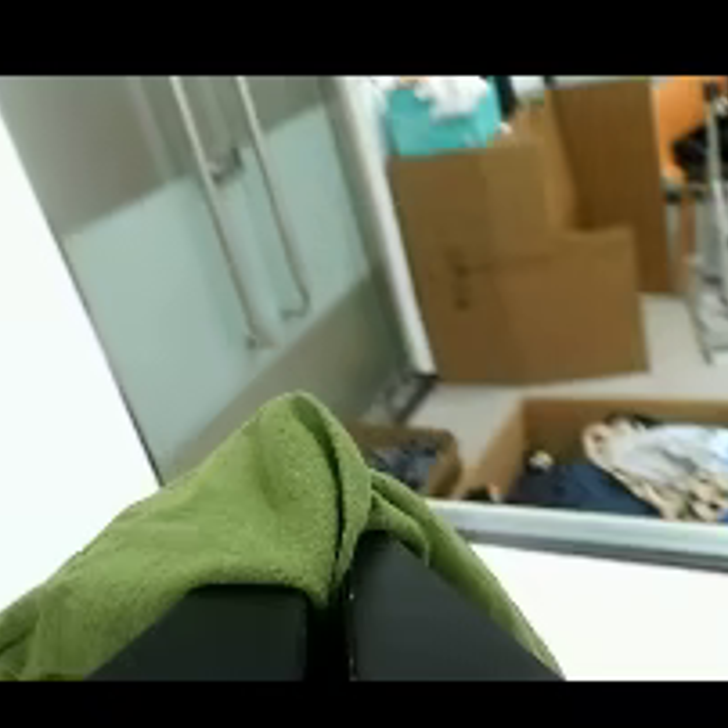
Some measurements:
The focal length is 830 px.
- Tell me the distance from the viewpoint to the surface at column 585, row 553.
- roughly 1.13 m
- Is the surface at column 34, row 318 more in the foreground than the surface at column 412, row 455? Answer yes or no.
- yes
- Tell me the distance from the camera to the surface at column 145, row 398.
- roughly 2.08 m
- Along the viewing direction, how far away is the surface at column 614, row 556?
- roughly 1.11 m
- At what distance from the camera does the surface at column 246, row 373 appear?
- roughly 2.40 m
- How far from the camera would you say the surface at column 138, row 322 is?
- roughly 2.05 m
